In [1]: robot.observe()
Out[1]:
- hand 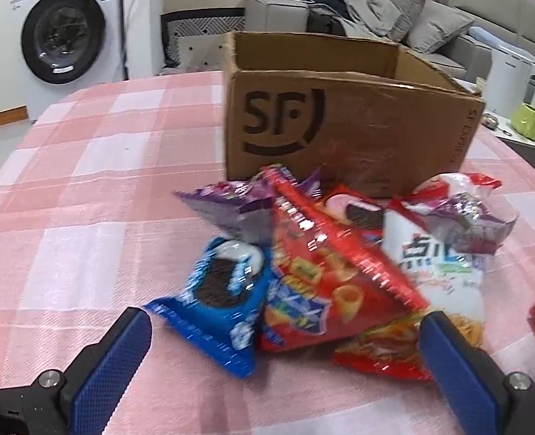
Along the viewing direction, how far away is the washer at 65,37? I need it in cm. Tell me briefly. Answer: It's 124.8 cm away.
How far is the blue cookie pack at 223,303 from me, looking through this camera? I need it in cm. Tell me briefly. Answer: 15.6 cm.
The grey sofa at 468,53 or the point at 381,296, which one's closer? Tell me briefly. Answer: The point at 381,296, it seems.
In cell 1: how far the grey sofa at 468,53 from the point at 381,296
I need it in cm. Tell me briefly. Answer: Around 205.3 cm.
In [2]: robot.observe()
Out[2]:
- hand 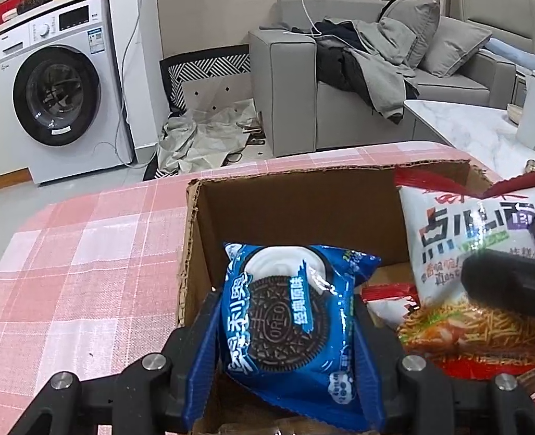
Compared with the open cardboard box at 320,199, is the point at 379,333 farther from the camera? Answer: no
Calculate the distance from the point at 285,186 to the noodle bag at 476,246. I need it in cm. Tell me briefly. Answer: My estimate is 12.2 cm.
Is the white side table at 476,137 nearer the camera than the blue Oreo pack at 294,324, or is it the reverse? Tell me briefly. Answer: Should be the blue Oreo pack.
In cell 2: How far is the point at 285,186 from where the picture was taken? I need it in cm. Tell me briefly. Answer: It's about 19.9 cm away.
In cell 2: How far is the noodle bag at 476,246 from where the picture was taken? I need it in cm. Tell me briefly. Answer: I'd estimate 10.4 cm.
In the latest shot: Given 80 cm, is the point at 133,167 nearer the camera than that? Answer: no
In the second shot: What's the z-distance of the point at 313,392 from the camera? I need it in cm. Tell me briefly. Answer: It's about 8.9 cm away.
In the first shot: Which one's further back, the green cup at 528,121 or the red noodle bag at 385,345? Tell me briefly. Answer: It would be the green cup.
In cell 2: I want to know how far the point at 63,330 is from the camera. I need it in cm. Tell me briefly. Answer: Roughly 23.1 cm from the viewpoint.
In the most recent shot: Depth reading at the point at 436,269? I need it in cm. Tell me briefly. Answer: The depth is 11.5 cm.
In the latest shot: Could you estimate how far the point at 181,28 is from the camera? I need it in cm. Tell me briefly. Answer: The depth is 166.9 cm.
